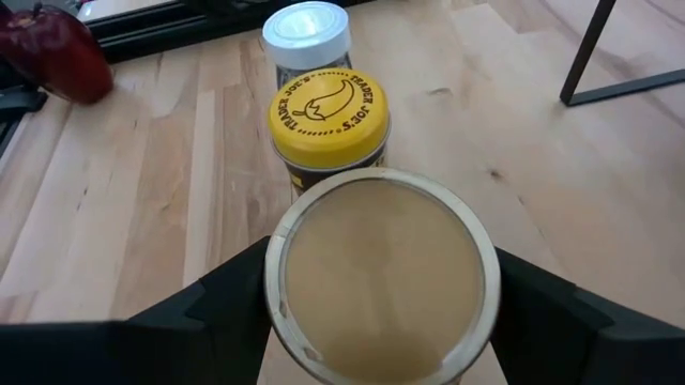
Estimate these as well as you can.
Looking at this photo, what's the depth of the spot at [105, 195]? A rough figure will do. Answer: 27 centimetres
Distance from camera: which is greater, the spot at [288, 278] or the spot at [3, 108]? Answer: the spot at [3, 108]
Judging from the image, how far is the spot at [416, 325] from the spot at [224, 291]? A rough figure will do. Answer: 4 centimetres
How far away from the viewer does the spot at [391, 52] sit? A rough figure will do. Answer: 33 centimetres
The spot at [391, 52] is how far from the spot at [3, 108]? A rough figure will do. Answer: 40 centimetres
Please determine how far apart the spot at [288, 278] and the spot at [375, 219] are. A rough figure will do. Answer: 3 centimetres
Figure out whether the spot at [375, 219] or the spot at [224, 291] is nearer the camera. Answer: the spot at [224, 291]
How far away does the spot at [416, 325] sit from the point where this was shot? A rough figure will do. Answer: 8 centimetres
